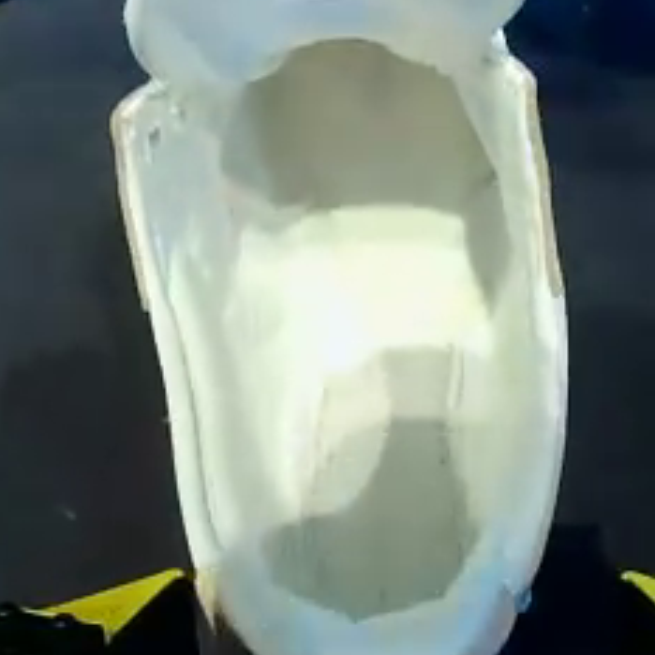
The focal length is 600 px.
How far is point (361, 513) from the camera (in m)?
0.19
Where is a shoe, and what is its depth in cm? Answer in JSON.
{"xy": [344, 285], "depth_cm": 20.2}
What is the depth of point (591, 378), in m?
0.21
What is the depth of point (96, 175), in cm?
23.2
